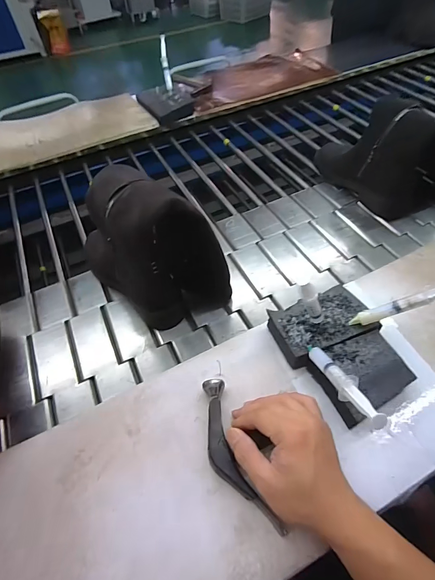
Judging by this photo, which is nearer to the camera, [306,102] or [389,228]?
[389,228]

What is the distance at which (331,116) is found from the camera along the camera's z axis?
40.35 inches

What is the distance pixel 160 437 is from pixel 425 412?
0.32m

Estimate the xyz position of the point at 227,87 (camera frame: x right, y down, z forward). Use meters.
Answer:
(0.032, -0.634, 1.045)

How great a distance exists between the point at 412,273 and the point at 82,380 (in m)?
0.55

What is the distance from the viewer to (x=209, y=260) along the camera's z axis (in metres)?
0.49

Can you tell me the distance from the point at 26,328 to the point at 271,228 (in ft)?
1.64

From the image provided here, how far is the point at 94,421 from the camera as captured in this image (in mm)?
418

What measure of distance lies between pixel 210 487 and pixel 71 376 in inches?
10.88

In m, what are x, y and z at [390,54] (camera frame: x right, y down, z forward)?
(0.675, -0.918, 1.300)

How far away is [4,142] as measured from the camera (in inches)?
34.71

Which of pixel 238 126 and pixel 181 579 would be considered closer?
pixel 181 579

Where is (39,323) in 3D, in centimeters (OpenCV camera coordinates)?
(-30.9, 5.8, 57.9)

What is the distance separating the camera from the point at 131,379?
0.51 m

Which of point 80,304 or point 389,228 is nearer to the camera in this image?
point 80,304

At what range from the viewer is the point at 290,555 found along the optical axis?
32.8 centimetres

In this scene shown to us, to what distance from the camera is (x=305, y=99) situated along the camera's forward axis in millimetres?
1070

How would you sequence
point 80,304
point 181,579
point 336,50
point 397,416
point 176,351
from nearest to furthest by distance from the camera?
point 181,579 < point 397,416 < point 176,351 < point 80,304 < point 336,50

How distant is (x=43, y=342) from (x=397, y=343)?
21.63 inches

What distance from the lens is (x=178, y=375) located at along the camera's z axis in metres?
0.45

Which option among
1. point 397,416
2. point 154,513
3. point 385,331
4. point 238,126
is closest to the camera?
point 154,513

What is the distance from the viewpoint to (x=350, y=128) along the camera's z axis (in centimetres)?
101.3

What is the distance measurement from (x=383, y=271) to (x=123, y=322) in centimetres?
44.3
